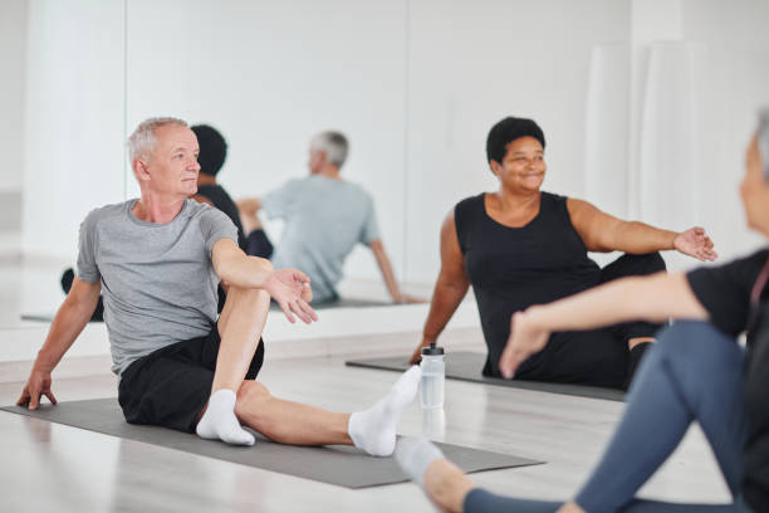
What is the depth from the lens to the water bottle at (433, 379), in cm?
375.2
